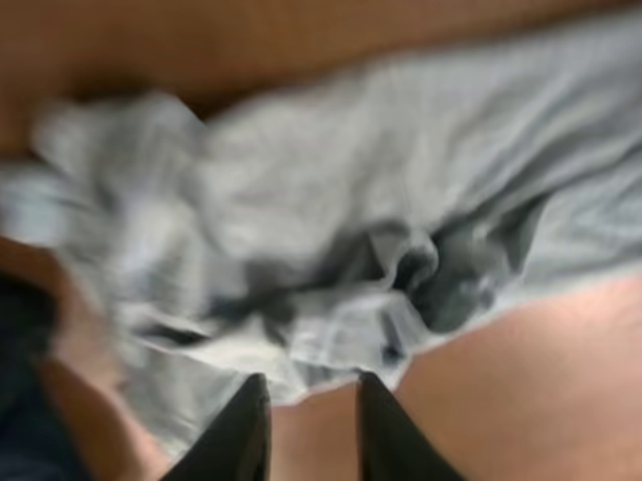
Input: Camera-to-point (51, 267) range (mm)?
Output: 237 mm
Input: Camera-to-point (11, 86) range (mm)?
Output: 200 mm
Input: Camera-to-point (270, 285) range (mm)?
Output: 249 mm
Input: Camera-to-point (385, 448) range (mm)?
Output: 63 mm
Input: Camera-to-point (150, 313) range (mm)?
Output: 237 mm
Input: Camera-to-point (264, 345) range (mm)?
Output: 241 mm
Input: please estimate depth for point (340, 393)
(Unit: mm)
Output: 293 mm
